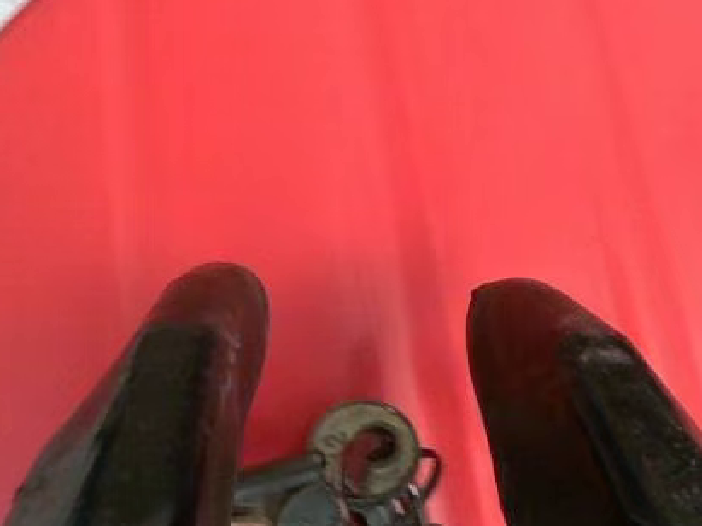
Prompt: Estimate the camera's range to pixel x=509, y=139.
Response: Approximately 13.7 centimetres.

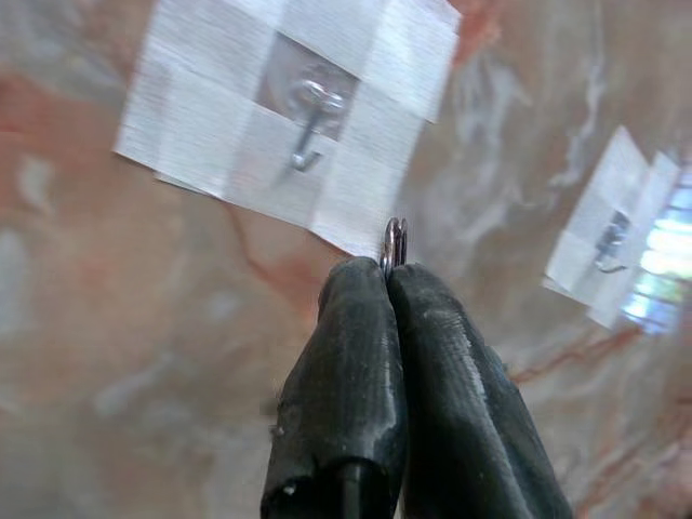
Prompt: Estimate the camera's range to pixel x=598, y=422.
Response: Approximately 34.2 centimetres.

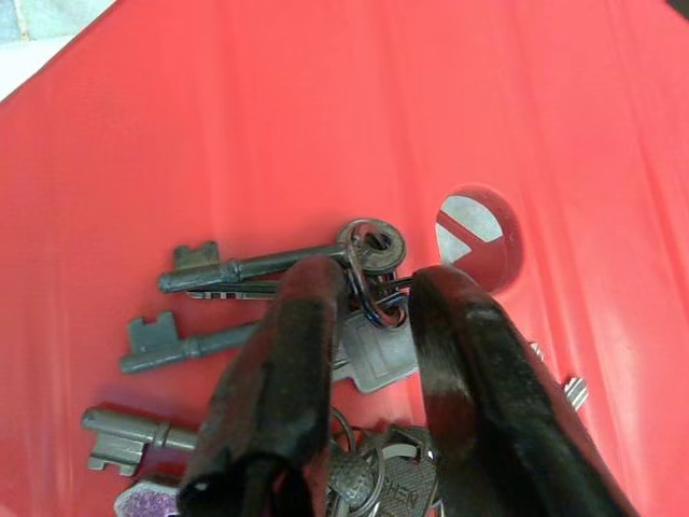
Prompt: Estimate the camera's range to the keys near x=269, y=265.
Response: Approximately 11.3 centimetres.

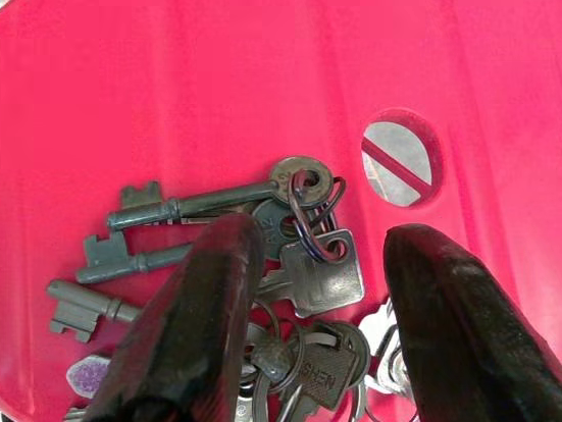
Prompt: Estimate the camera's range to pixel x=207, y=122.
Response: Approximately 13.5 centimetres.

